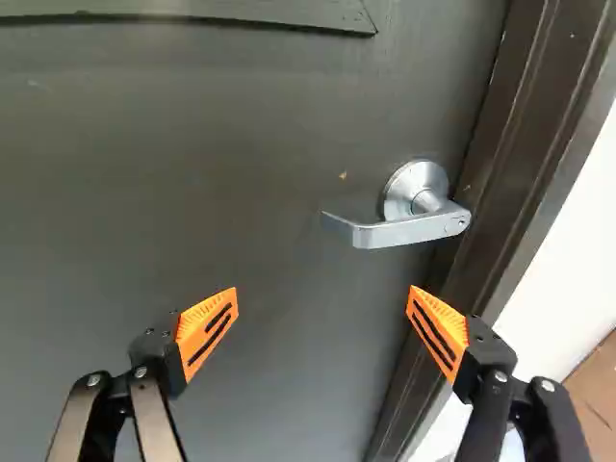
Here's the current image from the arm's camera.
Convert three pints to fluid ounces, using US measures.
Three US pints are 48 US fluid ounces.
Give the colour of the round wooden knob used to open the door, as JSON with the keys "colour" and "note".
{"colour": "silver", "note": "The door has a metal lever, not a round wooden knob."}
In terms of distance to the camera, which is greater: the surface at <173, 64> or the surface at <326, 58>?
the surface at <326, 58>
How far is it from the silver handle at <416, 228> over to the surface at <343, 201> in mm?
81 mm
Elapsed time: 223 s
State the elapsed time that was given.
The elapsed time given is 223 s.
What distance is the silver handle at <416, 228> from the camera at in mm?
207 mm
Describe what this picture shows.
A gripper with two orange-tipped fingers is in front of a dark door beside a pale wall.
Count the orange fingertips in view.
There are two orange fingertips.
